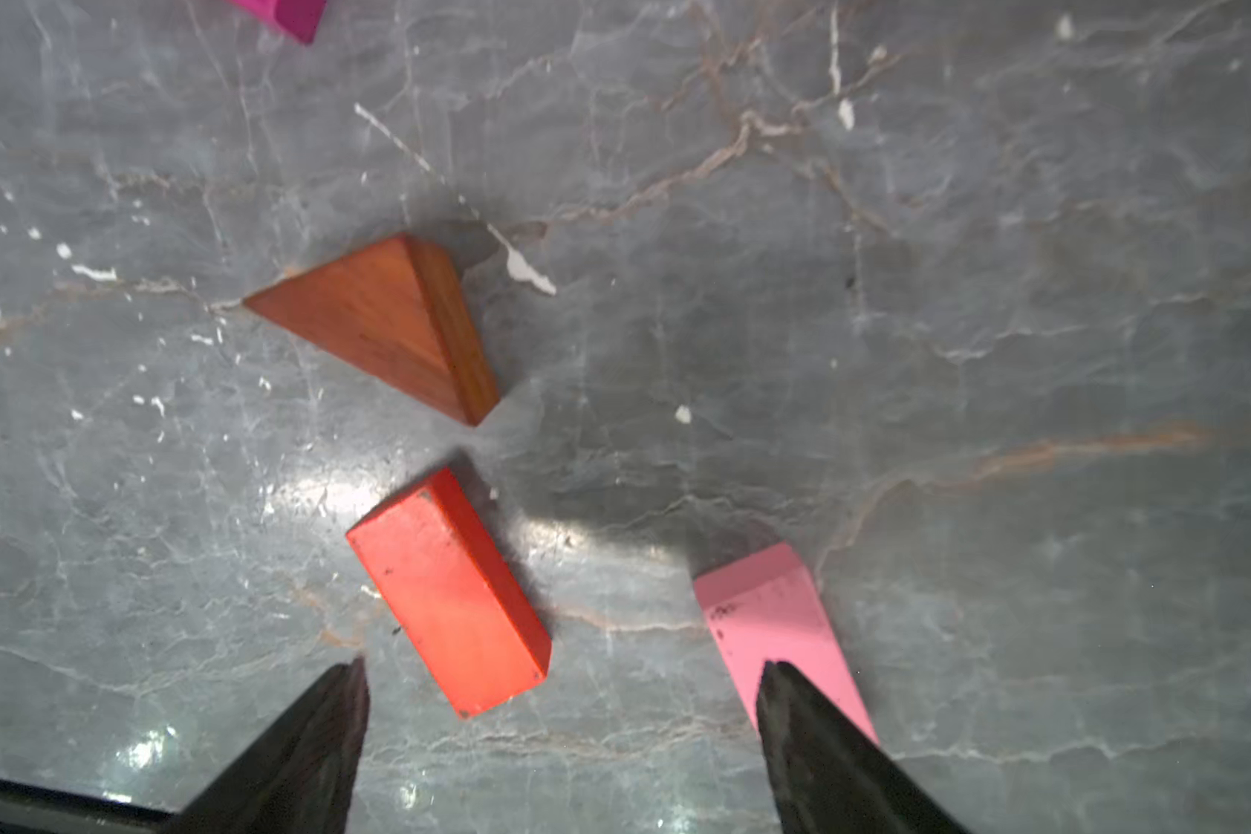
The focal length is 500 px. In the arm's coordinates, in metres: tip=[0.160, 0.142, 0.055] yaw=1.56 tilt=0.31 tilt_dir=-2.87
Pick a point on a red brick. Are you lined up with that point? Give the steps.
Red brick: at (450, 593)
Where the gripper would land: (582, 556)
Offset right in the image: about -0.035 m
Offset up in the image: about -0.004 m
Image right, in the arm's axes = (cos(yaw), sin(yaw)) = (cos(1.56), sin(1.56)) = (0.011, 1.000)
Image up, in the arm's axes = (-sin(yaw), cos(yaw)) = (-1.000, 0.011)
Move = offset right * image right + offset up * image up = -0.035 * (0.011, 1.000) + (-0.004) * (-1.000, 0.011) = (0.004, -0.035) m
New position = tip + move = (0.160, 0.142) + (0.004, -0.035) = (0.164, 0.107) m
Length of the move = sqrt(0.004^2 + (-0.035)^2) = 0.035 m
Lined up (within 0.02 m)? 0.035 >= 0.02, so no
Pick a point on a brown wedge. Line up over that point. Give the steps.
Brown wedge: at (391, 320)
Where the gripper would land: (582, 556)
Offset right in the image: about -0.040 m
Offset up in the image: about 0.064 m
Image right, in the arm's axes = (cos(yaw), sin(yaw)) = (cos(1.56), sin(1.56)) = (0.011, 1.000)
Image up, in the arm's axes = (-sin(yaw), cos(yaw)) = (-1.000, 0.011)
Move = offset right * image right + offset up * image up = -0.040 * (0.011, 1.000) + 0.064 * (-1.000, 0.011) = (-0.064, -0.039) m
New position = tip + move = (0.160, 0.142) + (-0.064, -0.039) = (0.096, 0.103) m
Length of the move = sqrt((-0.064)^2 + (-0.039)^2) = 0.075 m
Lined up already (within 0.02 m)? 0.075 >= 0.02, so no
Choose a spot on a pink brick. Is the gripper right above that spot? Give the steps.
Pink brick: at (775, 620)
Where the gripper would land: (582, 556)
Offset right in the image: about 0.050 m
Offset up in the image: about -0.007 m
Image right, in the arm's axes = (cos(yaw), sin(yaw)) = (cos(1.56), sin(1.56)) = (0.011, 1.000)
Image up, in the arm's axes = (-sin(yaw), cos(yaw)) = (-1.000, 0.011)
Move = offset right * image right + offset up * image up = 0.050 * (0.011, 1.000) + (-0.007) * (-1.000, 0.011) = (0.008, 0.050) m
New position = tip + move = (0.160, 0.142) + (0.008, 0.050) = (0.168, 0.192) m
Length of the move = sqrt(0.008^2 + 0.050^2) = 0.051 m
Lined up (within 0.02 m)? 0.051 >= 0.02, so no
